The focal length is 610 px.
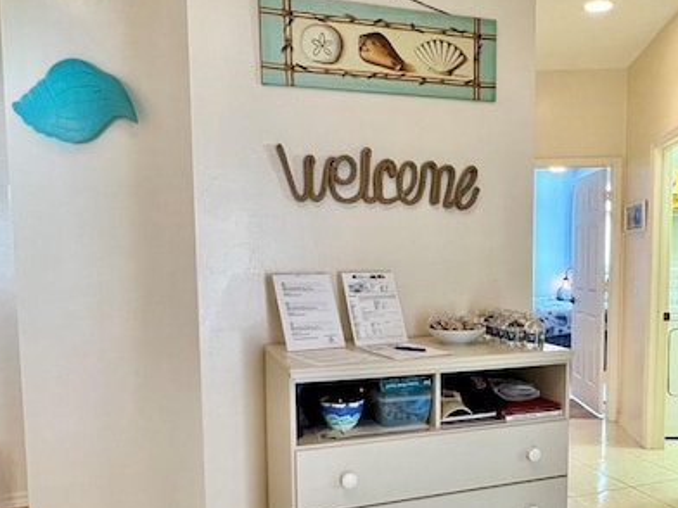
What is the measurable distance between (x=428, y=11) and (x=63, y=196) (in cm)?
148

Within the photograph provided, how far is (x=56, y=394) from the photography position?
2.42 m

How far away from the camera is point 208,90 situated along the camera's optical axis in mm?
2102

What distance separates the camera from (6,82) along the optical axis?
2.45 metres

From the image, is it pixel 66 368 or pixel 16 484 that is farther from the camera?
pixel 16 484

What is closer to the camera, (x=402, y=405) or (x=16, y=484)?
(x=402, y=405)

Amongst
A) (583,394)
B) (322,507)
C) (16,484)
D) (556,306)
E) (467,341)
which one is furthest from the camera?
(556,306)

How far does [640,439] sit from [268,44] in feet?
11.4

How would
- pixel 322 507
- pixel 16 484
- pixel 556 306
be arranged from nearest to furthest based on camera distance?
pixel 322 507 < pixel 16 484 < pixel 556 306

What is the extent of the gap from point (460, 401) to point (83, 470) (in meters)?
1.48

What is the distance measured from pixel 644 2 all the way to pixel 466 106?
1.80 meters

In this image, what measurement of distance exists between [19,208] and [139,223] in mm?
529

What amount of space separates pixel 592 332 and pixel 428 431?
11.4 ft

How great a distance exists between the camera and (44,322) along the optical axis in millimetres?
2423

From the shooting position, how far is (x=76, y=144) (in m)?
2.33

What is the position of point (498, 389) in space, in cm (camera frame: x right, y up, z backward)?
(53, -45, -193)

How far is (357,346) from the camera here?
6.70 feet

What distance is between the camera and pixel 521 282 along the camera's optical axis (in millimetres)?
2335

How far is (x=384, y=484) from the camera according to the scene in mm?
1710

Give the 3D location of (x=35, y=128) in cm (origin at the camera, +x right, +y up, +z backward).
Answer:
(-107, 44, -239)

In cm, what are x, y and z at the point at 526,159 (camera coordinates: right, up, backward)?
(74, 37, -235)

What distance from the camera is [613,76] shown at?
172 inches

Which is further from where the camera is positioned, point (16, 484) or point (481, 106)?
point (16, 484)
